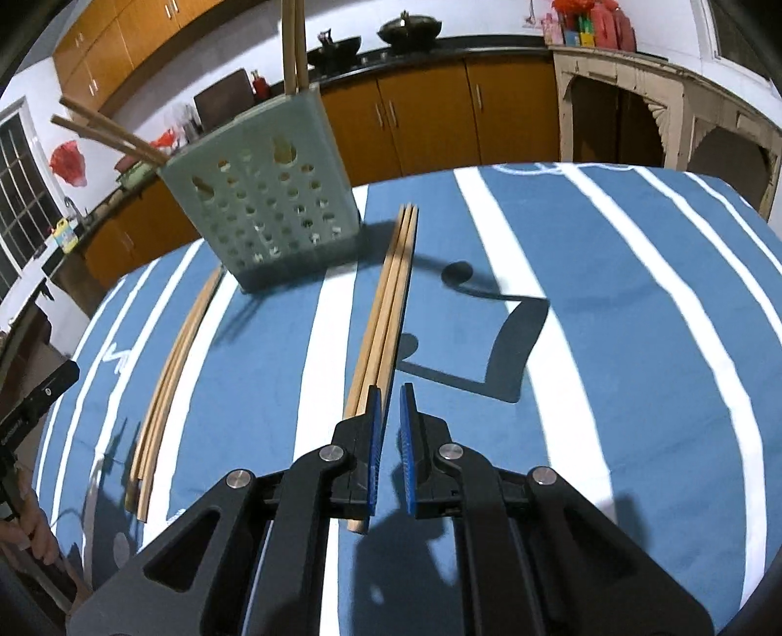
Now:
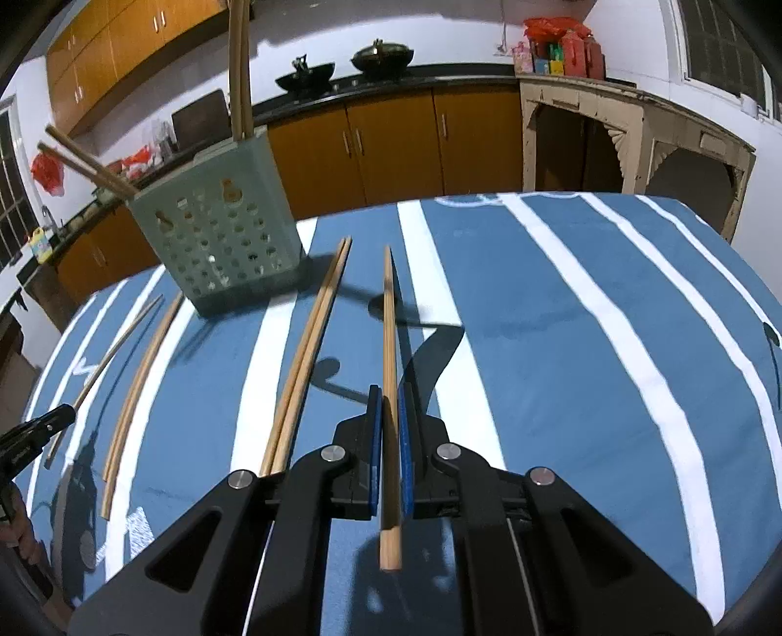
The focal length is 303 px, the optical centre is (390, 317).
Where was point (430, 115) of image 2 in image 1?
[464, 86]
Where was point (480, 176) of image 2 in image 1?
[517, 149]
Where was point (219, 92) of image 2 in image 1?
[241, 71]
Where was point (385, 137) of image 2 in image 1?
[419, 109]
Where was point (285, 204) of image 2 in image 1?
[342, 166]
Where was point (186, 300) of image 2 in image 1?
[228, 274]
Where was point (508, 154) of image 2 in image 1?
[544, 126]
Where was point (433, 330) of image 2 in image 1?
[517, 303]
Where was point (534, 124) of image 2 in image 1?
[570, 97]
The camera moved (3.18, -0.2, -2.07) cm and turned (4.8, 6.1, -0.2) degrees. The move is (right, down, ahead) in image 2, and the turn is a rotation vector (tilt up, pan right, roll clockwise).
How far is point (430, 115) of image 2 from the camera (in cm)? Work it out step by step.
Match in image 1: (464, 86)
Lens distortion: too large to triangulate
Estimated depth ≈ 111.5 cm
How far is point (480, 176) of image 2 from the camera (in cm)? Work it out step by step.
Match in image 1: (517, 149)
Lens distortion: too large to triangulate
Estimated depth ≈ 133.8 cm
